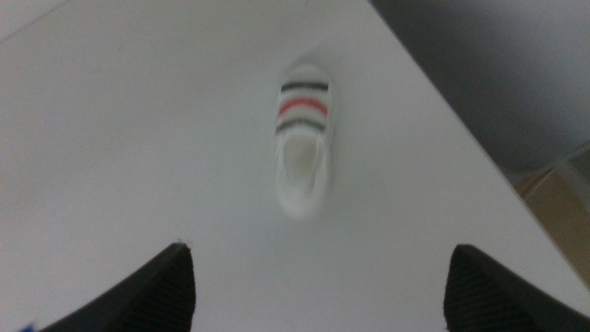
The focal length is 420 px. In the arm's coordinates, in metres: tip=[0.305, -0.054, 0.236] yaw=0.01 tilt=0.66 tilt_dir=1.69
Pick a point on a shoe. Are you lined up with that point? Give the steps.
Shoe: pixel (302, 138)
Going straight down, the gripper lands at: (328, 293)
Gap right in the picture ~ -0.016 m
Gap up in the picture ~ 0.117 m
Picture right, in the arm's axes = (cos(yaw), sin(yaw)) = (cos(0.01), sin(0.01)) = (1.000, 0.010)
Picture up, in the arm's axes = (-sin(yaw), cos(yaw)) = (-0.010, 1.000)
Move = gap right * picture right + gap up * picture up = -0.016 * (1.000, 0.010) + 0.117 * (-0.010, 1.000) = (-0.017, 0.117) m
New position = tip + move = (0.305, -0.054) + (-0.017, 0.117) = (0.288, 0.063) m
Distance to move = sqrt((-0.017)**2 + 0.117**2) = 0.118 m
Lined up (within 0.02 m)? 0.118 >= 0.02, so no
